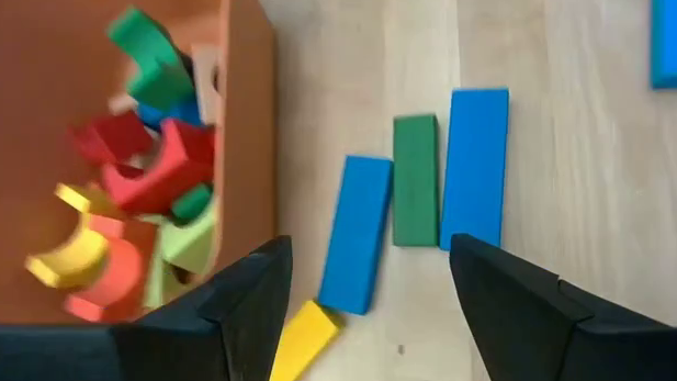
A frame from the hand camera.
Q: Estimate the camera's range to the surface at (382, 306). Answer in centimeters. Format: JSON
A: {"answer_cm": 20.7}
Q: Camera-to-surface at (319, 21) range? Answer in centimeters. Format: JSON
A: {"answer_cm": 25.9}
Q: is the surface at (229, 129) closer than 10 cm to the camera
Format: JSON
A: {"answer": false}
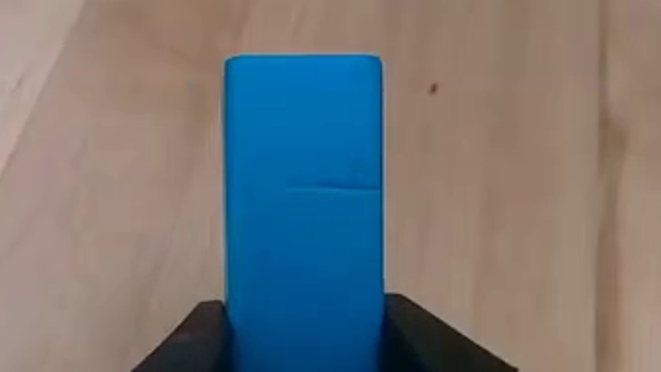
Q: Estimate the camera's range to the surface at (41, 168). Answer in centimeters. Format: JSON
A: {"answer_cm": 15.6}
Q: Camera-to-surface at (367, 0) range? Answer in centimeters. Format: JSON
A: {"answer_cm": 23.3}
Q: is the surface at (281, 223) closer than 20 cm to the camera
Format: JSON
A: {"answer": true}
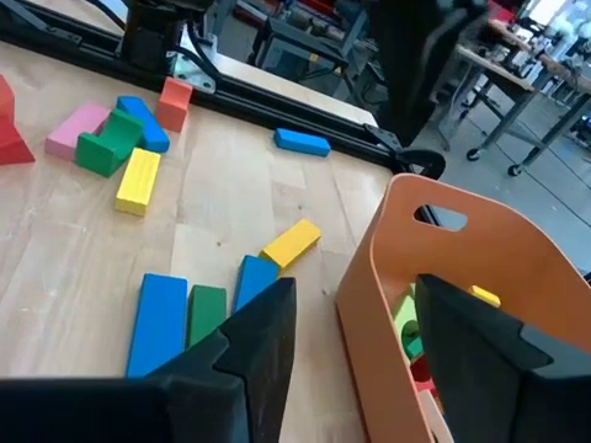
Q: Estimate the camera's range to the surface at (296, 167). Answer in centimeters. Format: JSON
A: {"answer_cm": 48.0}
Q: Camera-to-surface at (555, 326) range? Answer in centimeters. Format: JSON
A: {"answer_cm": 32.2}
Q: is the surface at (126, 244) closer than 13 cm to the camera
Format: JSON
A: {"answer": false}
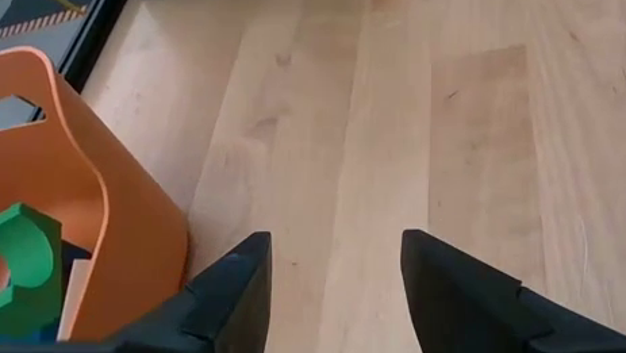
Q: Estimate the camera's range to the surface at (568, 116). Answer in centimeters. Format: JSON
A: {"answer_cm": 20.8}
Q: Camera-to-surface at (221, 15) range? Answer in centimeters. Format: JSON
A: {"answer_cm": 35.6}
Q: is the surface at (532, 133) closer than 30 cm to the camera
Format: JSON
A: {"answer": true}
